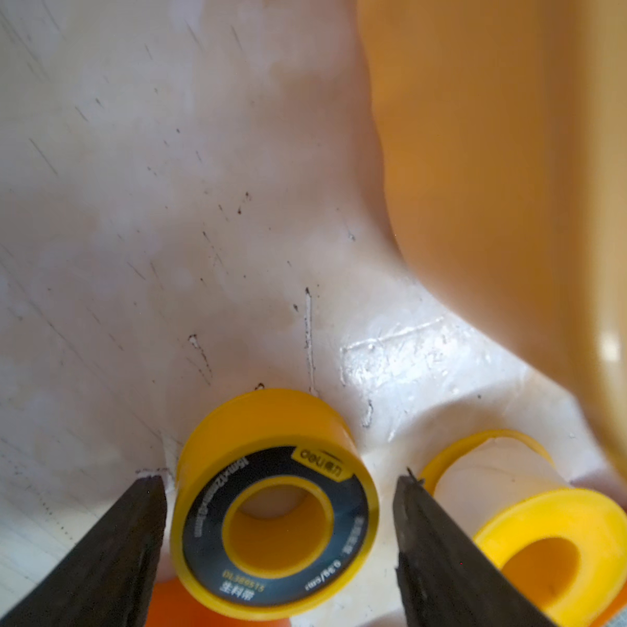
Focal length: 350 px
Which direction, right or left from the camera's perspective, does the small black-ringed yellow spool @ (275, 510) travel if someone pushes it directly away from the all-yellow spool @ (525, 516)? left
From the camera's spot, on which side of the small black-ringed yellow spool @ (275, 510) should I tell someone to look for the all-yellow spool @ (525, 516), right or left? right
